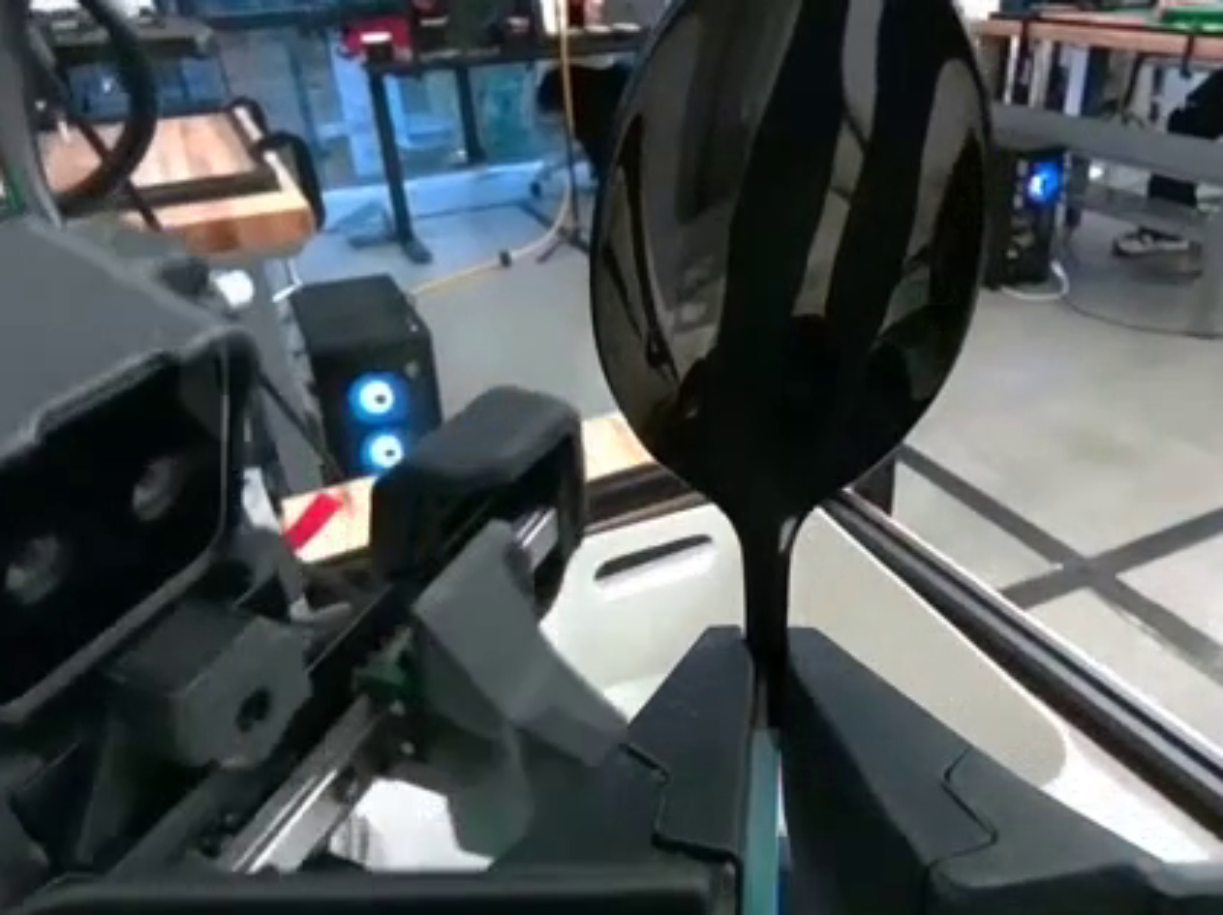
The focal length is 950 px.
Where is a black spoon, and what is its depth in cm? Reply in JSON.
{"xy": [785, 245], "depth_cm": 8.6}
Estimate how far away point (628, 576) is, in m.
0.430
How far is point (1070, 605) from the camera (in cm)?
177.5
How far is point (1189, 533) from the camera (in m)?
1.958
